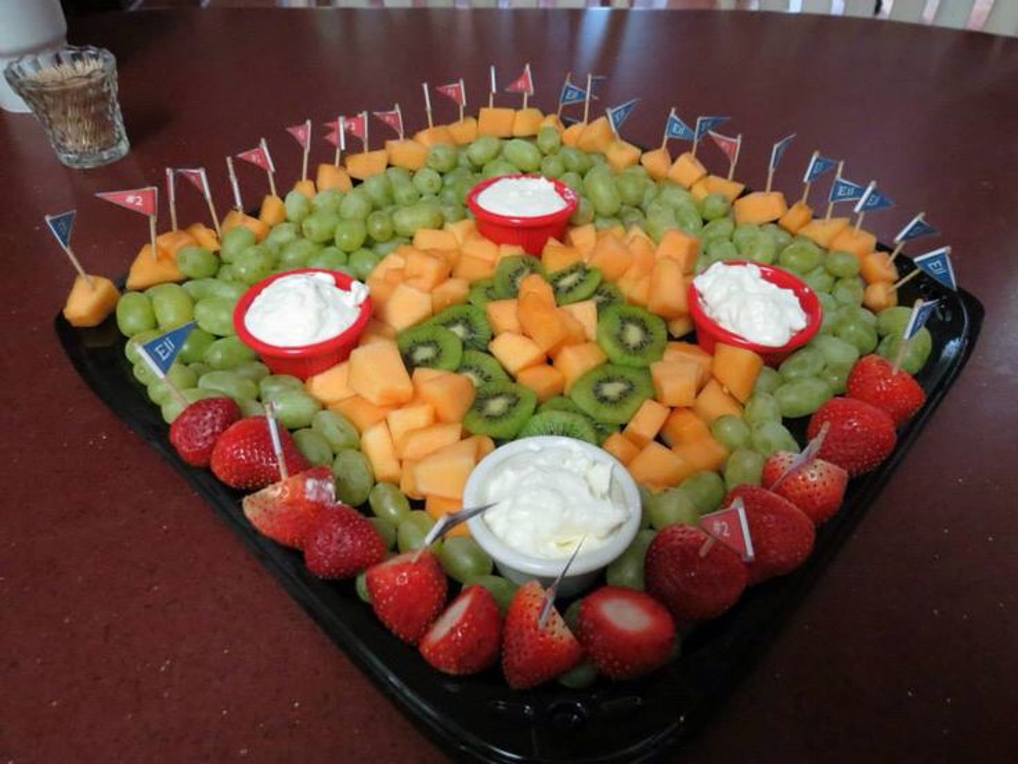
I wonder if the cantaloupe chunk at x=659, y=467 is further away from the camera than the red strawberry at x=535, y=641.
Yep.
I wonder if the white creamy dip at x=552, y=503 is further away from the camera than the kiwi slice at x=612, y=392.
Nope.
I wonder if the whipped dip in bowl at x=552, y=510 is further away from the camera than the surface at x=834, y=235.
Nope.
